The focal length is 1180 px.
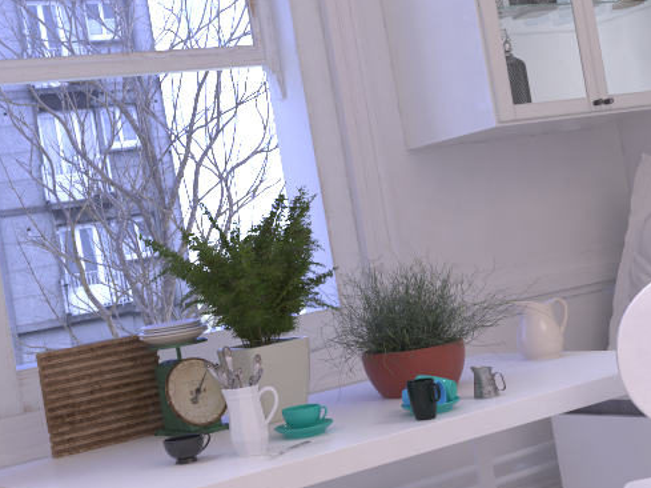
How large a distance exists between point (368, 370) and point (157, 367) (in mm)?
484

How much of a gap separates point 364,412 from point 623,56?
1.63 meters

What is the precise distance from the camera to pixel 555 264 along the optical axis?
3.96 m

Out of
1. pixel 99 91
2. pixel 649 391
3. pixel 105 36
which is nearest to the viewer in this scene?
pixel 649 391

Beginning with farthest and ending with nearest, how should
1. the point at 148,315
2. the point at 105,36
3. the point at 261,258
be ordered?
the point at 148,315
the point at 105,36
the point at 261,258

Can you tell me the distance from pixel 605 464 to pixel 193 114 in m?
2.31

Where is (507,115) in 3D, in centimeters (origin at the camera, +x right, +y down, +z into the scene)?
(50, -36, 336)

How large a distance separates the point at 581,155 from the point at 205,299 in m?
1.94

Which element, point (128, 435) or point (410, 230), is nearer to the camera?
point (128, 435)

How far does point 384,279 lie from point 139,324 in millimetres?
3449

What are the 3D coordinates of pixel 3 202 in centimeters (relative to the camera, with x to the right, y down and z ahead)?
(-177, -23, 634)

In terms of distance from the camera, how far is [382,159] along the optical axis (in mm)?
3581

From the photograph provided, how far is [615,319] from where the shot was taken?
3.94 m

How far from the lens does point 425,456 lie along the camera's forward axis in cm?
358

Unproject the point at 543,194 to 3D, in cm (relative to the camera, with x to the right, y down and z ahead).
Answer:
(71, -16, 397)

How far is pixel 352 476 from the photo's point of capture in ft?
11.2

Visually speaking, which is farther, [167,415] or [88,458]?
[167,415]

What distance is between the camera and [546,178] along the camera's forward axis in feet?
13.1

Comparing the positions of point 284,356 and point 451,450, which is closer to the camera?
point 284,356

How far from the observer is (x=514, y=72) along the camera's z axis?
339 centimetres

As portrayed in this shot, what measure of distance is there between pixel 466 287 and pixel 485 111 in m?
0.62

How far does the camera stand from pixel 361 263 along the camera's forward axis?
3.56m

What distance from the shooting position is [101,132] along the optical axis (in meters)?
6.73
